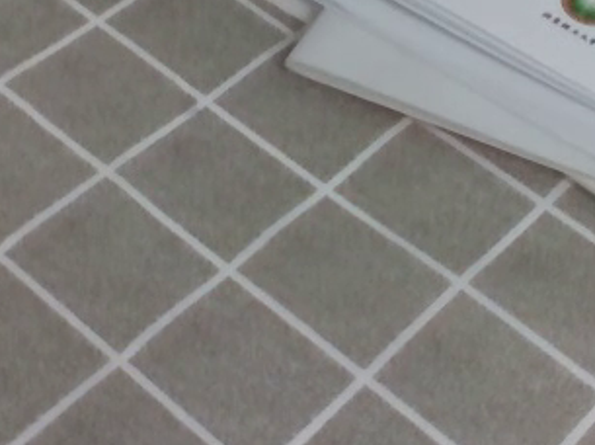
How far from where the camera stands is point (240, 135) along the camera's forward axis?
0.283 meters

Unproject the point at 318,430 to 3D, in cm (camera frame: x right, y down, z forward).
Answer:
(0.4, 4.2, 23.8)

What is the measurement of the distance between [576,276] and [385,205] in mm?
46

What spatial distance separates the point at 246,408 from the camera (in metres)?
0.240

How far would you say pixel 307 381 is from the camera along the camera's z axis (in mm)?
244

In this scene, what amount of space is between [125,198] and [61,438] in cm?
6.1

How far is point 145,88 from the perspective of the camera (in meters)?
0.291

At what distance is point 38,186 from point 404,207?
8.4cm

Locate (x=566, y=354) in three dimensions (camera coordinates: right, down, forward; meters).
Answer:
(0.057, 0.028, 0.250)

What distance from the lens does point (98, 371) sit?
0.803ft

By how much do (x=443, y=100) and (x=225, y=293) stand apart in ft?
0.244

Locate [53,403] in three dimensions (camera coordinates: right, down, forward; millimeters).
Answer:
(-49, 37, 240)

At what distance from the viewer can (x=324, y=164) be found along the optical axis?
0.912ft

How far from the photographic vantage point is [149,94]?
29.0 cm

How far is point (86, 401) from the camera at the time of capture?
24.1 centimetres

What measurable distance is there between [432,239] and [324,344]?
3.7cm

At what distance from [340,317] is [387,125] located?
2.18 inches

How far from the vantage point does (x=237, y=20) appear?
1.001 feet
